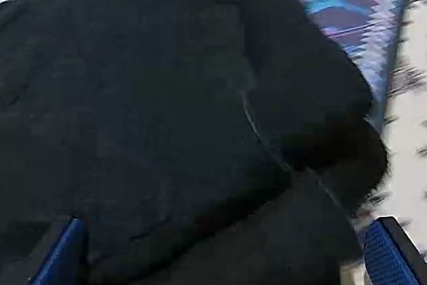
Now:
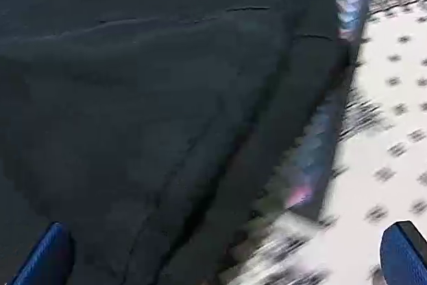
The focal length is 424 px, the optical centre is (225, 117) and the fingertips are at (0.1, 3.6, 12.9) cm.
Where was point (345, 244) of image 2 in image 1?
[399, 174]
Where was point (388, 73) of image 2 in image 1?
out of view
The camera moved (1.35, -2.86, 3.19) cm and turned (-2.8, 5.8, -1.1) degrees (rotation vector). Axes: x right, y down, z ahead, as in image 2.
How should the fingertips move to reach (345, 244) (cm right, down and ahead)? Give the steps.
In image 1: (399, 174)
Lens distortion: noticeable, but triangulation still works here
Corrected for the turn = (399, 174) rotated by (2.8, -5.8, 1.1) degrees = (349, 154)
Disparity in y = 154 − 244 = -90 px
Pixels from centre = 154 − 117 = 37 px
Depth = (focal length × move down − pixels from centre × move ahead) ÷ disparity = (424 × (-2.86) − 37 × 3.19) ÷ (-90) = (-1212.64 − 118.03) ÷ (-90) = -1330.67 ÷ (-90) = 14.8 cm
Right of the camera ≈ 4.5 cm
Down from the camera ≈ 4.7 cm
Offset = (right, down, depth) − fingertips = (4.5, 4.7, 14.8) − (0.1, 3.6, 12.9) = (4.4, 1.1, 1.9) cm
Would the fingertips close on that exact spot? no
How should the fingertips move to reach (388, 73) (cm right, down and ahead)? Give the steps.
In image 1: out of view, so can't triangulate
Estimated depth ≈ 21.8 cm
Right of the camera ≈ 8.9 cm
Down from the camera ≈ -2.4 cm
Offset = (right, down, depth) − fingertips = (8.9, -2.4, 21.8) − (0.1, 3.6, 12.9) = (8.8, -6.0, 8.9) cm
Would the fingertips close on that exact spot? no
